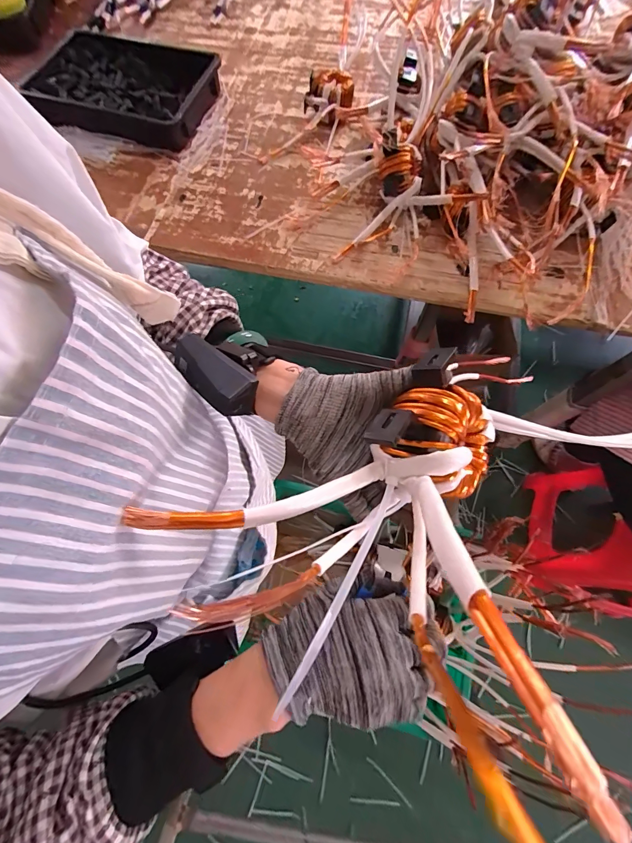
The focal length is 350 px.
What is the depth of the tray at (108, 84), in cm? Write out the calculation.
Edge pixels: (29, 75), (212, 107)
True size ≈ 41.4 cm
Size in the image = √((212 - 29)² + (107 - 75)²) = 186 px
Depth = focal length · true size / size in the image = 350 · 41.4 / 186 = 77.9 cm
